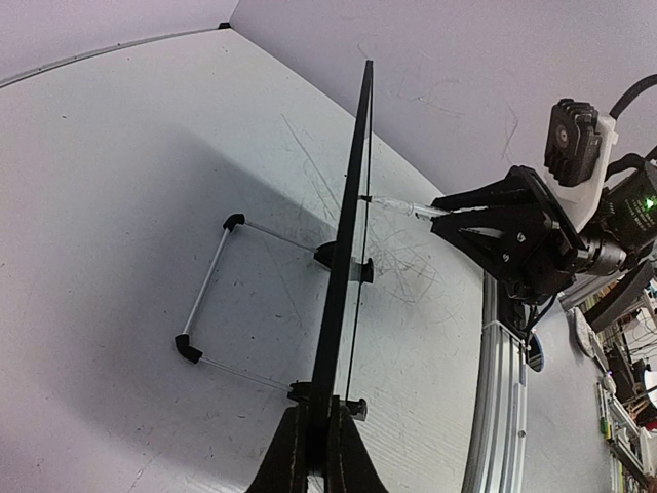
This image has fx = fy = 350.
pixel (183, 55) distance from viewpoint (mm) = 497
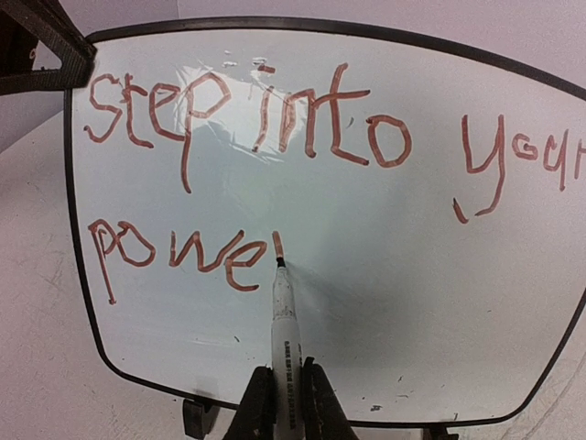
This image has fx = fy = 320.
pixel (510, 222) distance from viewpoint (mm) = 113
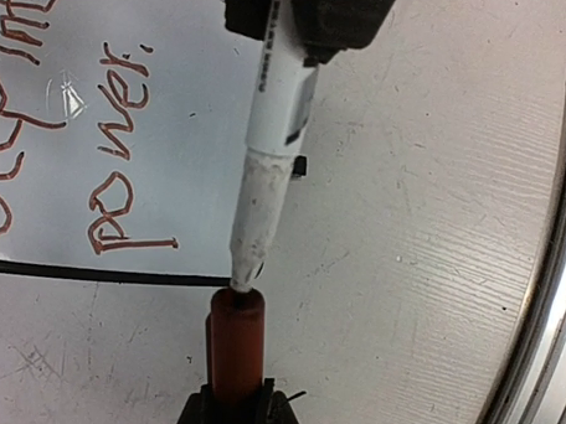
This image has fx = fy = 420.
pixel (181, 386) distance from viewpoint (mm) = 290
